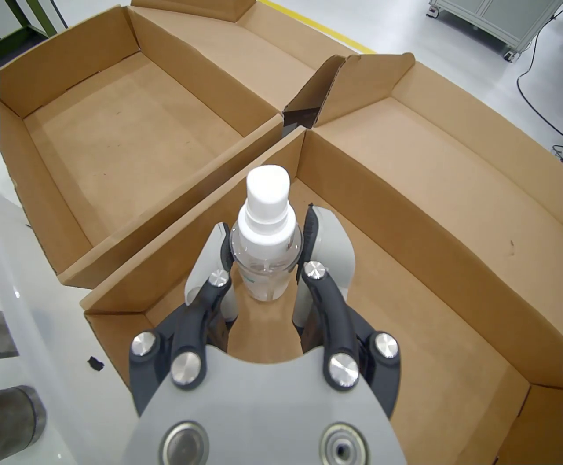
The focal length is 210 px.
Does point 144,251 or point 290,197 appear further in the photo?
point 290,197

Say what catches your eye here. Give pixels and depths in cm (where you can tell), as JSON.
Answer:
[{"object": "small black scrap", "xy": [94, 363], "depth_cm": 17.0}, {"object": "dark metal cylinder", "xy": [19, 417]}, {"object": "small clear spray bottle", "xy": [266, 247]}]

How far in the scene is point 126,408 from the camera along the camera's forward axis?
6.28 inches

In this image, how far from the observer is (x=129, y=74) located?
0.978 ft

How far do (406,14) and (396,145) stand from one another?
2461mm

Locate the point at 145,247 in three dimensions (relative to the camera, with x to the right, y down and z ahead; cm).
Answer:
(-8.6, 1.6, 14.0)

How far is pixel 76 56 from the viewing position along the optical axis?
26.8cm

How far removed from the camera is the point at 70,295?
19.0 cm

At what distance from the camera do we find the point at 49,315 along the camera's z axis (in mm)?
182

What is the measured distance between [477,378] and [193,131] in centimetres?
38.9

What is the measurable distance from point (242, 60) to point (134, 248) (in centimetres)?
23.9

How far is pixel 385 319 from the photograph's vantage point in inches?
7.27

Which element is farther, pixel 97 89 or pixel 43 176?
pixel 97 89

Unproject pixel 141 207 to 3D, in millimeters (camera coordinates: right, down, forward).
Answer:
(-140, -17, 220)

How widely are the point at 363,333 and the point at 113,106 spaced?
1.230 ft

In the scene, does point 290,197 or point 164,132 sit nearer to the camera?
point 290,197

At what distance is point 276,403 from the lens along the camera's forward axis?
0.05 meters

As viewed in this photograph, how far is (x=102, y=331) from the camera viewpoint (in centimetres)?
12.6
